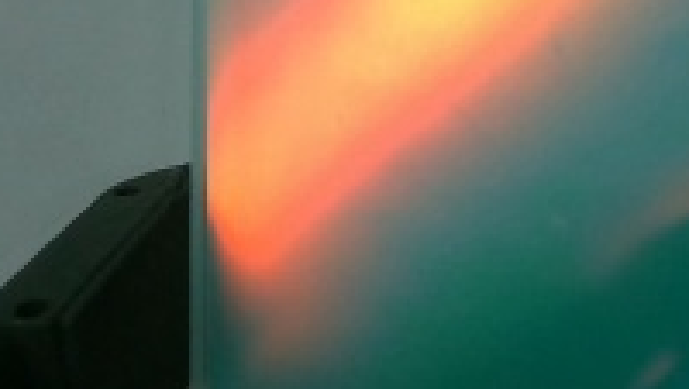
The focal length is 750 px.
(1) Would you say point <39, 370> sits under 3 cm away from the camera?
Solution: no
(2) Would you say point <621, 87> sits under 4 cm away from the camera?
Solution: no
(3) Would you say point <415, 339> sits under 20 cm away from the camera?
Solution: yes
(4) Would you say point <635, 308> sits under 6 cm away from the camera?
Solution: no
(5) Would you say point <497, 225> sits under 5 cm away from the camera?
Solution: no
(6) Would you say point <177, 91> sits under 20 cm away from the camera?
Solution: yes
